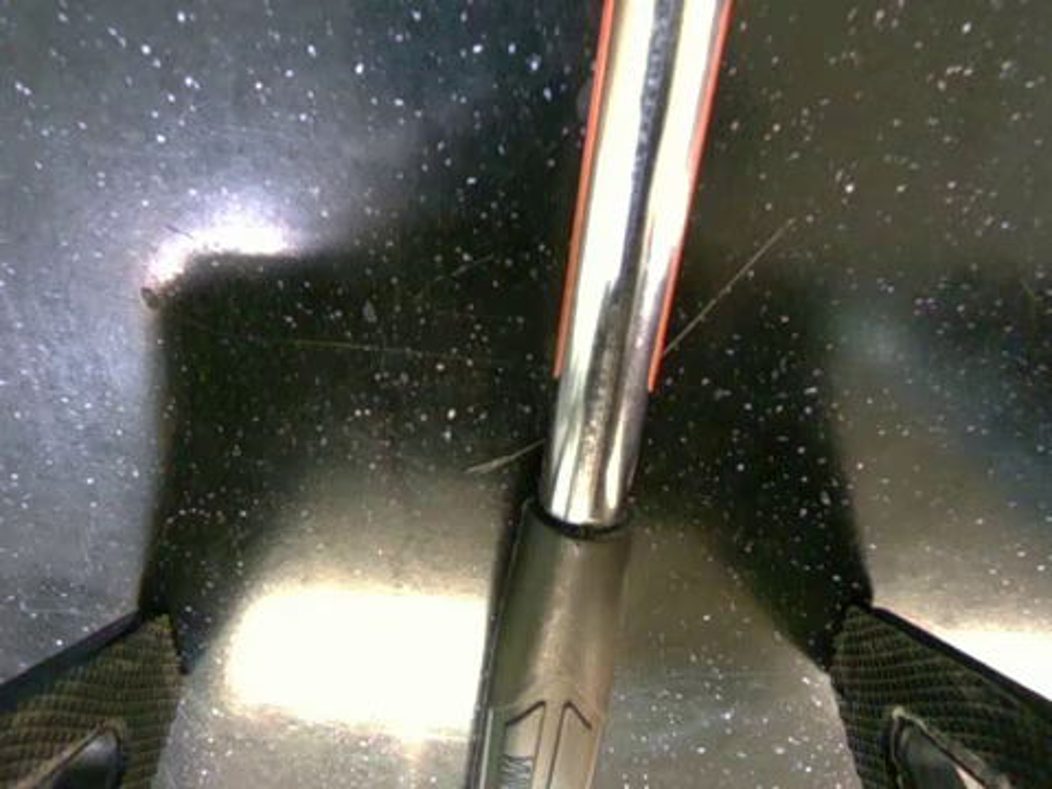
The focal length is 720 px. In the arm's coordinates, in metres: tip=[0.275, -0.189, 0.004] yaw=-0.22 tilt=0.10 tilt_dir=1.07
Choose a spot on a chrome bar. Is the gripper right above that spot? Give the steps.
Chrome bar: at (623, 261)
Going straight down, the gripper lands at: (506, 621)
Offset right in the image ≈ 0.010 m
Offset up in the image ≈ 0.051 m
Image right, in the arm's axes = (cos(yaw), sin(yaw)) = (cos(-0.22), sin(-0.22)) = (0.976, -0.218)
Image up, in the arm's axes = (-sin(yaw), cos(yaw)) = (0.218, 0.976)
Move = offset right * image right + offset up * image up = 0.010 * (0.976, -0.218) + 0.051 * (0.218, 0.976) = (0.021, 0.048) m
New position = tip + move = (0.275, -0.189) + (0.021, 0.048) = (0.296, -0.141) m
Length of the move = sqrt(0.021^2 + 0.048^2) = 0.052 m
Lined up (within 0.02 m)? 0.052 >= 0.02, so no
